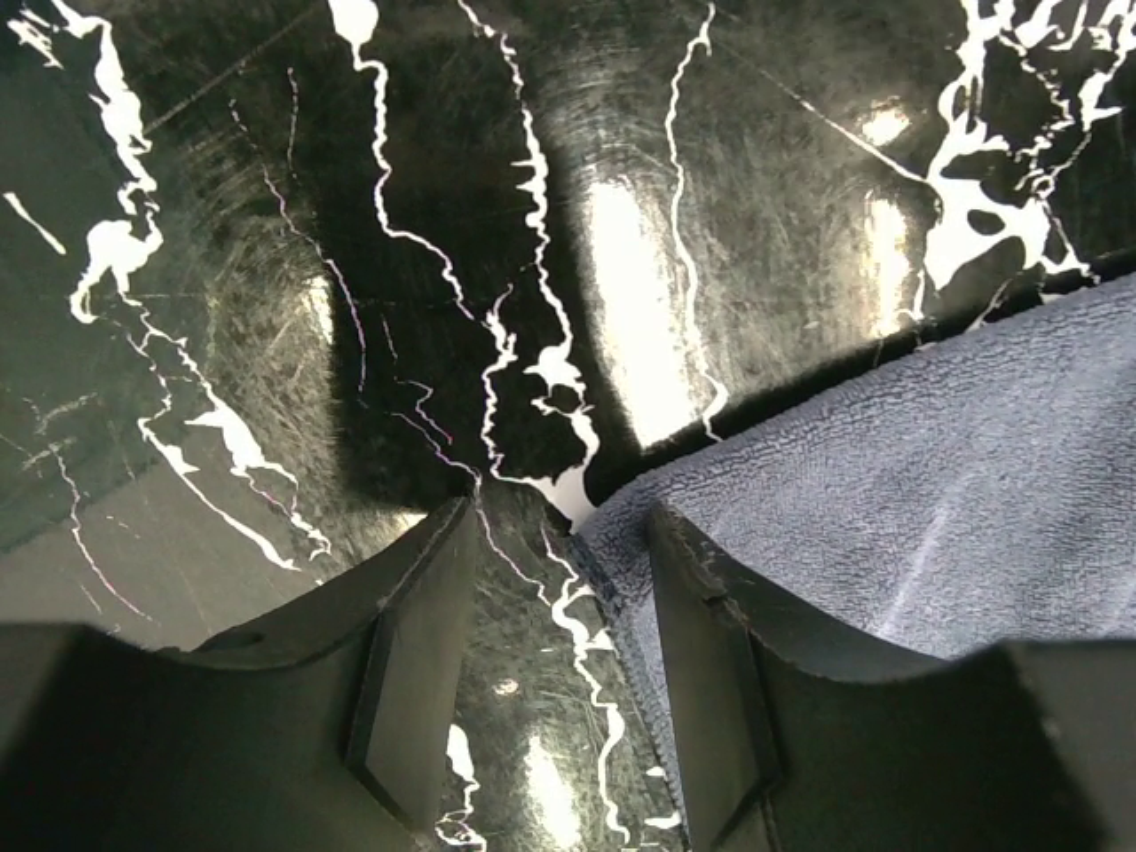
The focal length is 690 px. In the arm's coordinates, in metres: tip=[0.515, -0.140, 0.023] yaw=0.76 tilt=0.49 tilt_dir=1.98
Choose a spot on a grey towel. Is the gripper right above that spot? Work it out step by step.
Grey towel: pixel (945, 501)
Where the gripper would land: (556, 506)
Offset right in the picture ≈ 0.093 m
Offset up in the picture ≈ -0.003 m
Picture right, in the arm's axes = (cos(yaw), sin(yaw)) = (cos(0.76), sin(0.76)) = (0.725, 0.689)
Picture up, in the arm's axes = (-sin(yaw), cos(yaw)) = (-0.689, 0.725)
Move = offset right × picture right + offset up × picture up = 0.093 × (0.725, 0.689) + (-0.003) × (-0.689, 0.725) = (0.069, 0.062) m
Target = tip + move = (0.515, -0.140) + (0.069, 0.062) = (0.584, -0.078) m
Distance to move = √(0.069² + 0.062²) = 0.093 m
Lined up (within 0.02 m)? 0.093 ≥ 0.02, so no
